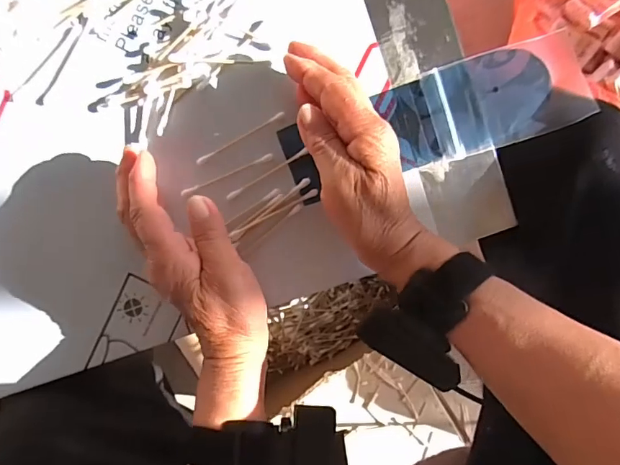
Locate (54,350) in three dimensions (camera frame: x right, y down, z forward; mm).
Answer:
(-196, 91, 351)

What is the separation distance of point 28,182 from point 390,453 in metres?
0.714

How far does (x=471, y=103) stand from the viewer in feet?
1.118

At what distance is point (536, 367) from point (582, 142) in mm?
167

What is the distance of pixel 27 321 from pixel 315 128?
0.262m

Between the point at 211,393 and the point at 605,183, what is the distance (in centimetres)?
29.0

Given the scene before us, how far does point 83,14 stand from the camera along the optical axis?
337 mm

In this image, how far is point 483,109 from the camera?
34.1 centimetres

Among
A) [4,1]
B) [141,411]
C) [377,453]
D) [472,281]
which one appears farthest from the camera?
[377,453]

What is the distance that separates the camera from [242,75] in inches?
13.48

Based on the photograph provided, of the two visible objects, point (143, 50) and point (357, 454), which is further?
point (357, 454)

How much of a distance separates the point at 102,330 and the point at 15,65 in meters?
0.207

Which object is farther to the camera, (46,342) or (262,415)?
(46,342)

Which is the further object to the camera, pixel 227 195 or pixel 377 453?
pixel 377 453

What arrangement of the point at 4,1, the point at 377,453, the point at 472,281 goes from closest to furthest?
the point at 472,281 < the point at 4,1 < the point at 377,453

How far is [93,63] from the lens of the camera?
1.118 feet

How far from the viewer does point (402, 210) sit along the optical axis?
28.2 centimetres

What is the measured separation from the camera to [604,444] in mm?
224

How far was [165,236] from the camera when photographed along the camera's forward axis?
0.282 m

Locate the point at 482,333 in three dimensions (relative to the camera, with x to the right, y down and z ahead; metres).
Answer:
(0.094, 0.056, 0.259)

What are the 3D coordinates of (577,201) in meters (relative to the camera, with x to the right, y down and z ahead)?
(0.182, -0.021, 0.324)

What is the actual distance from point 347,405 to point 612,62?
26.48 inches

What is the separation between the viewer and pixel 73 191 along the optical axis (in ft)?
1.138
